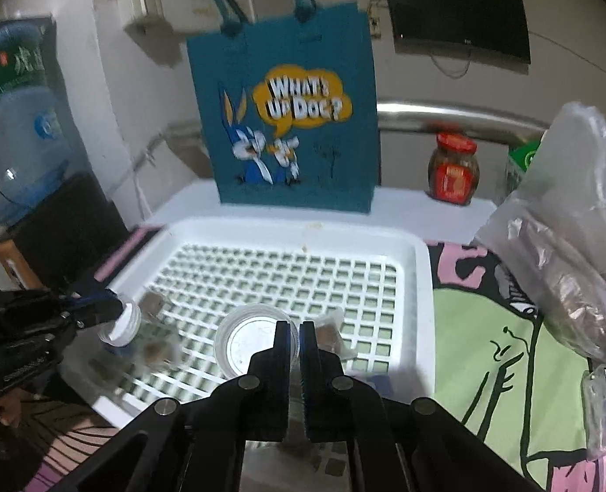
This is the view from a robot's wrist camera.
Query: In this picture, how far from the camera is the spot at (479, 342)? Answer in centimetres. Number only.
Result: 18.5
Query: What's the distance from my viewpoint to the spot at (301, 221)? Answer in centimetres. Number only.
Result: 29.6
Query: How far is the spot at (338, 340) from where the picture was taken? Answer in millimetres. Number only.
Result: 180
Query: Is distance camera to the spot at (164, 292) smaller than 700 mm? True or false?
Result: true
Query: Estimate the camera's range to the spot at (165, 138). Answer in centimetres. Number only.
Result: 49.6
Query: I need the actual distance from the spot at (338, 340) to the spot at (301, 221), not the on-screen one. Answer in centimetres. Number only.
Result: 15.0
